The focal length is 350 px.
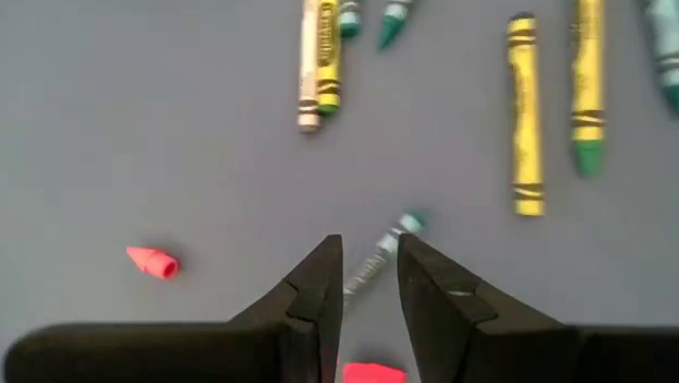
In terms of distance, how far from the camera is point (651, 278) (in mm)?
131

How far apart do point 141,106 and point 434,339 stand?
18.6 cm

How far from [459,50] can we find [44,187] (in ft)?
0.768

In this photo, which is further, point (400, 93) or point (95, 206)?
point (95, 206)

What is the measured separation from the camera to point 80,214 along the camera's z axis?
7.70 inches

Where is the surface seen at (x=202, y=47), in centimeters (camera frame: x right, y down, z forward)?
(-7.1, -7.4, 18.2)

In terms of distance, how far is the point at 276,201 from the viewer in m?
0.168

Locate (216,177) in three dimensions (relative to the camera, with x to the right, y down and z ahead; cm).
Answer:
(-6.1, -0.7, 17.7)

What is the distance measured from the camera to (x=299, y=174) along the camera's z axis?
0.166 metres

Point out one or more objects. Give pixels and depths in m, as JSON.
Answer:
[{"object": "grey-green crayon", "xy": [389, 242], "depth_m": 0.155}]

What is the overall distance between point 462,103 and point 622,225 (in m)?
0.077

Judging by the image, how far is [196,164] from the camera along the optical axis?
17.9 centimetres

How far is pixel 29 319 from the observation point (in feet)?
0.659

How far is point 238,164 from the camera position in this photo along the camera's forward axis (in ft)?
0.570

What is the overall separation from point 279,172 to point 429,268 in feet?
0.343

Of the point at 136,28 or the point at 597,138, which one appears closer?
the point at 597,138

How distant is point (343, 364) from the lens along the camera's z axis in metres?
0.157
